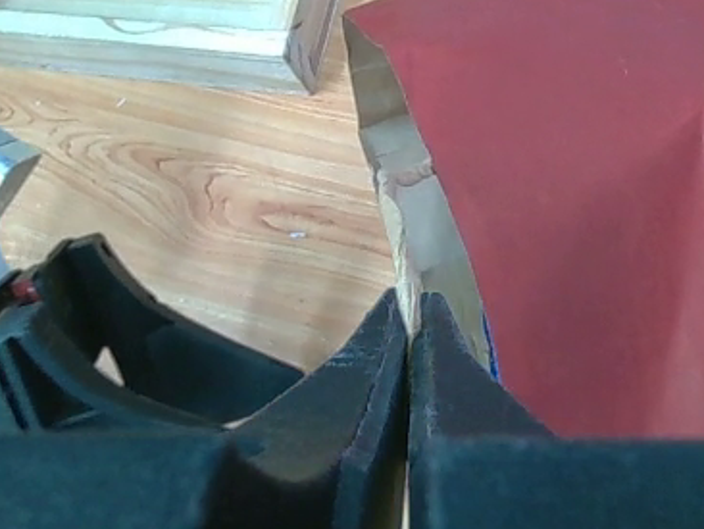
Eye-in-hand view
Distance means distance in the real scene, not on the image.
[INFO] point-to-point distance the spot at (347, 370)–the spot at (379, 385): 7 mm
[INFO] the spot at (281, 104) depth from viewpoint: 485 mm
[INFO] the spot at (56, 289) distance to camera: 320 mm
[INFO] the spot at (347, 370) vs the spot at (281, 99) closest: the spot at (347, 370)
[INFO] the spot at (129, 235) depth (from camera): 492 mm
